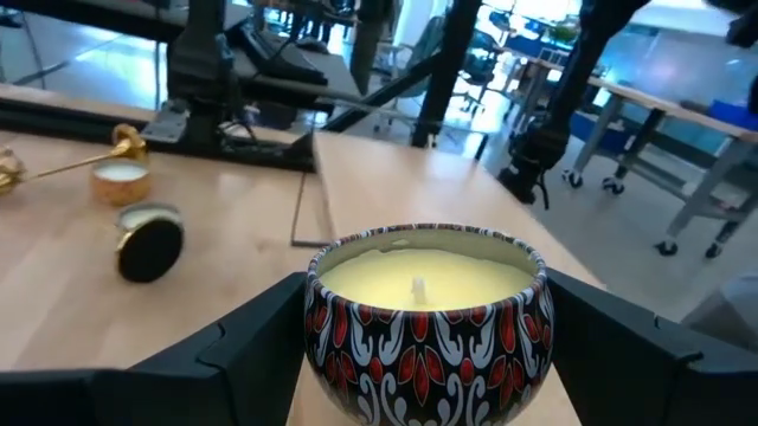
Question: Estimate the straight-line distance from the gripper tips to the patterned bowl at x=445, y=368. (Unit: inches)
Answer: 1.6 inches

